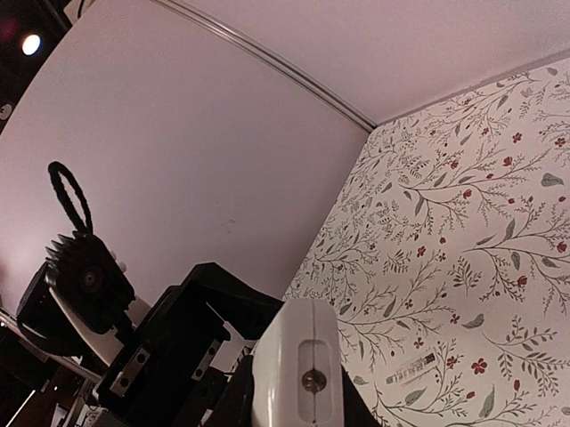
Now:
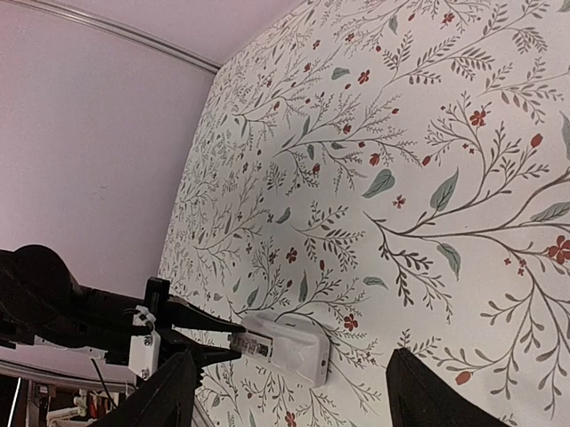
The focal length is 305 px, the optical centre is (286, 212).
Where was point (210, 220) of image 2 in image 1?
[362, 294]
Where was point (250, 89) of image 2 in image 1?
[426, 164]
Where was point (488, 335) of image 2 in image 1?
out of view
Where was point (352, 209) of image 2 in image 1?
[561, 335]
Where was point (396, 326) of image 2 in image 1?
out of view
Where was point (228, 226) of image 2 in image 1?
[390, 309]
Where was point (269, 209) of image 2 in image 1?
[454, 308]
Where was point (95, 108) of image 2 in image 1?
[241, 137]
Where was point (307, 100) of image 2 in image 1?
[511, 200]
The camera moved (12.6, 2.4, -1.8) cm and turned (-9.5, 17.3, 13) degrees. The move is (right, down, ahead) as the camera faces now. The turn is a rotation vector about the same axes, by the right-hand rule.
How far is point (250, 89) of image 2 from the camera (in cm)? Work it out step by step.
Match in image 1: (426, 164)
Lens distortion: too large to triangulate
Depth by eye ≈ 53.7 cm
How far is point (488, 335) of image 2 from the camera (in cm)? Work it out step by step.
Match in image 1: out of view, so can't triangulate
Depth by eye ≈ 14.1 cm
